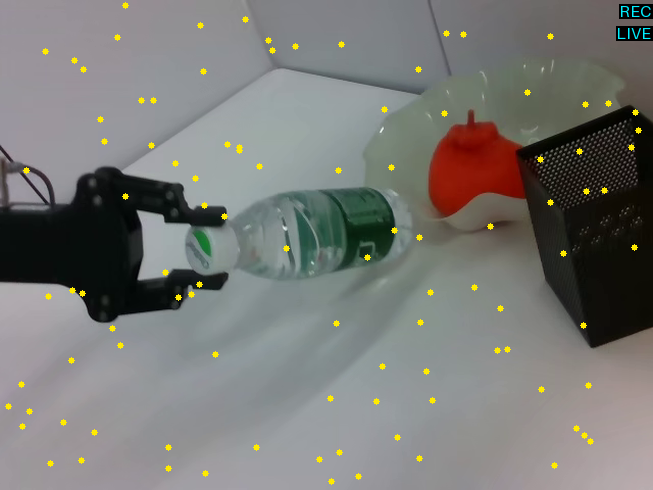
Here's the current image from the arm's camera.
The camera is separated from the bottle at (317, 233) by 42.3 centimetres.
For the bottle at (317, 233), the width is 6.2 centimetres.
